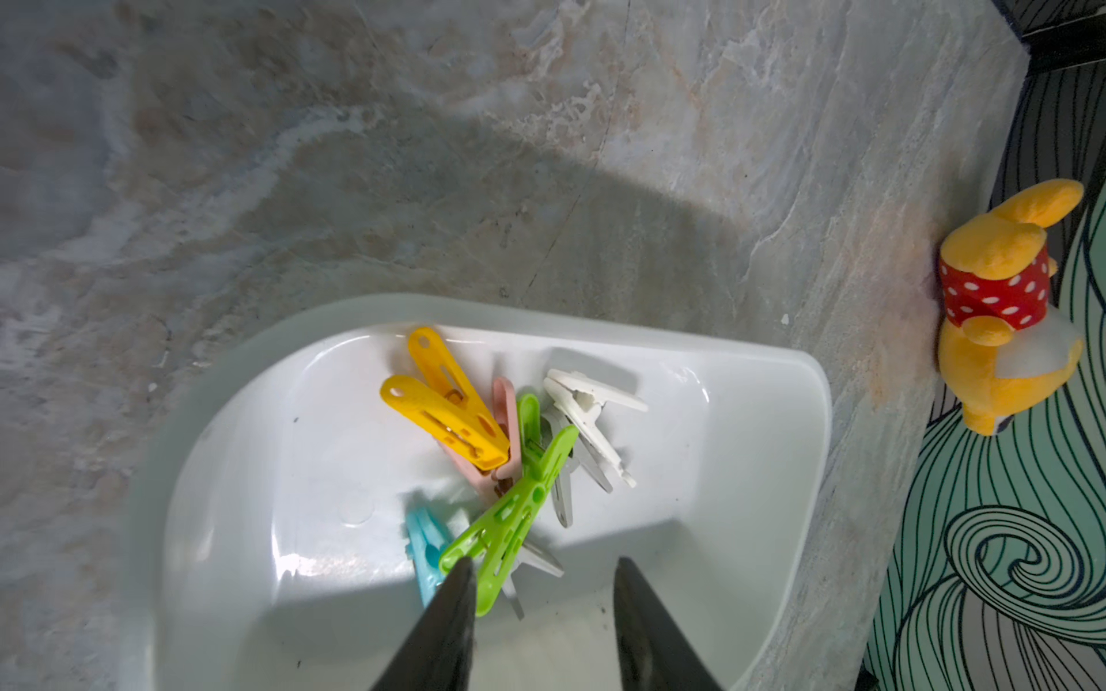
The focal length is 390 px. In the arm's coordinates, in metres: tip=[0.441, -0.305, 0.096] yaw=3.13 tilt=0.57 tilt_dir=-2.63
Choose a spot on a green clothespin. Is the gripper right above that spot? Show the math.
Green clothespin: pixel (497, 531)
Going straight down, the gripper lands at: (465, 462)
Gap right in the image ≈ 0.010 m
Gap up in the image ≈ -0.028 m
Image right, in the arm's axes = (cos(yaw), sin(yaw)) = (cos(3.13), sin(3.13)) = (-1.000, 0.012)
Image up, in the arm's axes = (-sin(yaw), cos(yaw)) = (-0.012, -1.000)
Move = gap right · image right + gap up · image up = 0.010 · (-1.000, 0.012) + (-0.028) · (-0.012, -1.000) = (-0.010, 0.028) m
Goal = tip + move = (0.441, -0.305) + (-0.010, 0.028) = (0.431, -0.277) m
Length of the move = √((-0.010)² + 0.028²) = 0.030 m
Lined up (within 0.02 m)? 0.030 ≥ 0.02, so no
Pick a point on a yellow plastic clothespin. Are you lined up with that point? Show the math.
Yellow plastic clothespin: pixel (443, 406)
Going straight down, the gripper lands at: (465, 462)
Gap right in the image ≈ -0.009 m
Gap up in the image ≈ 0.025 m
Image right, in the arm's axes = (cos(yaw), sin(yaw)) = (cos(3.13), sin(3.13)) = (-1.000, 0.012)
Image up, in the arm's axes = (-sin(yaw), cos(yaw)) = (-0.012, -1.000)
Move = gap right · image right + gap up · image up = -0.009 · (-1.000, 0.012) + 0.025 · (-0.012, -1.000) = (0.009, -0.025) m
Goal = tip + move = (0.441, -0.305) + (0.009, -0.025) = (0.450, -0.330) m
Length of the move = √(0.009² + (-0.025)²) = 0.027 m
Lined up (within 0.02 m)? 0.027 ≥ 0.02, so no
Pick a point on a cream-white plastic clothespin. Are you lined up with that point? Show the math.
Cream-white plastic clothespin: pixel (581, 394)
Going straight down, the gripper lands at: (465, 462)
Gap right in the image ≈ 0.060 m
Gap up in the image ≈ 0.014 m
Image right, in the arm's axes = (cos(yaw), sin(yaw)) = (cos(3.13), sin(3.13)) = (-1.000, 0.012)
Image up, in the arm's axes = (-sin(yaw), cos(yaw)) = (-0.012, -1.000)
Move = gap right · image right + gap up · image up = 0.060 · (-1.000, 0.012) + 0.014 · (-0.012, -1.000) = (-0.060, -0.013) m
Goal = tip + move = (0.441, -0.305) + (-0.060, -0.013) = (0.381, -0.318) m
Length of the move = √((-0.060)² + (-0.013)²) = 0.061 m
Lined up (within 0.02 m)? 0.061 ≥ 0.02, so no
